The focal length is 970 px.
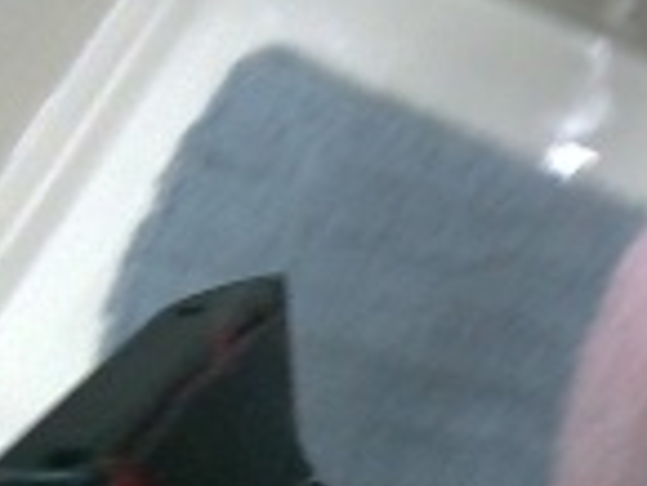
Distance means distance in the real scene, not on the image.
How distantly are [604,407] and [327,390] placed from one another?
5.6 cm

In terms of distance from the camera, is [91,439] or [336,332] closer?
[91,439]

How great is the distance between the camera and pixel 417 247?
18.7cm

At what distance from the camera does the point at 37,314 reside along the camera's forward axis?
0.247 meters

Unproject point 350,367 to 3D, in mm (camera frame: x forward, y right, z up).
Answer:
(186, 6, -24)

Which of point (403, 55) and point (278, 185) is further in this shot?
point (403, 55)

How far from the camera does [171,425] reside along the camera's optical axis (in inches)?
3.05

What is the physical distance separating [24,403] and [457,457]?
0.375ft

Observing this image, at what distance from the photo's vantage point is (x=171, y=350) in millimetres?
88

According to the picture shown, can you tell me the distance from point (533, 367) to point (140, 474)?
0.104m

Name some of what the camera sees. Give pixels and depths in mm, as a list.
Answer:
- folded cloth (510, 452): 163 mm

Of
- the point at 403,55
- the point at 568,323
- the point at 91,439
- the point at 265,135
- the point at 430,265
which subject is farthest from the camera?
the point at 403,55

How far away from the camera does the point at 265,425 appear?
0.305ft

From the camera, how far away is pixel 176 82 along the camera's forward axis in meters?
0.254

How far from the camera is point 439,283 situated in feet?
0.597

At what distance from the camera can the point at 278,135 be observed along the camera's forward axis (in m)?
0.206

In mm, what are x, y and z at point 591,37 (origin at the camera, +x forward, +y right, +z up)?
(216, 60, 47)

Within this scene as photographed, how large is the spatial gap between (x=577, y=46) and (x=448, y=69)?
0.100 feet
